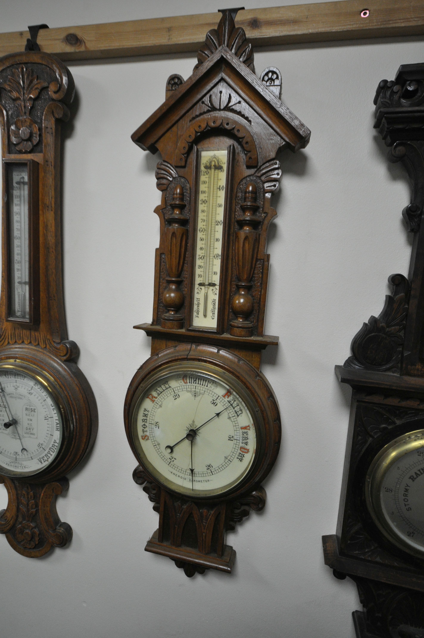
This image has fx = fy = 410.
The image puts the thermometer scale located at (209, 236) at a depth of 627 millimetres.
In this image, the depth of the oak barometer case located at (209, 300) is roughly 634 millimetres.
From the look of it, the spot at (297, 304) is 642 millimetres from the camera.
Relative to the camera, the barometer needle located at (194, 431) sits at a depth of 637 millimetres.
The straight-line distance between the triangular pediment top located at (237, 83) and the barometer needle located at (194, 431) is 527 millimetres.
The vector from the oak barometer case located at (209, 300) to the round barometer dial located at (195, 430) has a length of 205 millimetres.
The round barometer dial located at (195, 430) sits 639 millimetres from the camera.
